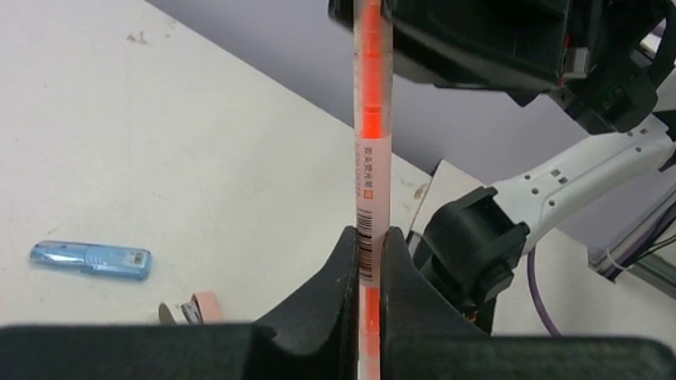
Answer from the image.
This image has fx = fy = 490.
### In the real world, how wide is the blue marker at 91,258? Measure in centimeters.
2.4 cm wide.

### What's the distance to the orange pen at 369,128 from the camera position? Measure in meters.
0.126 m or so.

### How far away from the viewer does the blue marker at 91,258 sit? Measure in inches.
It's about 15.4 in away.

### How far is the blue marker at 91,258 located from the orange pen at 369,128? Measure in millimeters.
I'd say 364 mm.

